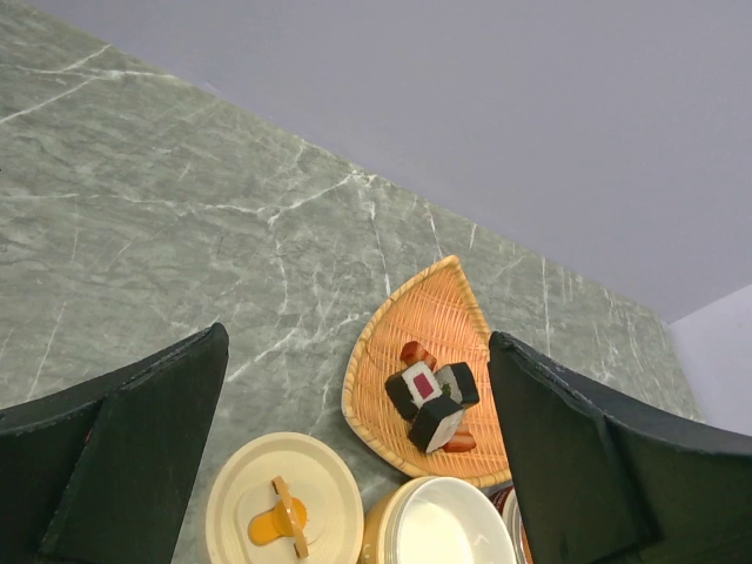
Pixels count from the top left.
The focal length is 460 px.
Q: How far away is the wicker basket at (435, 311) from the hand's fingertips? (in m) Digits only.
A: 0.343
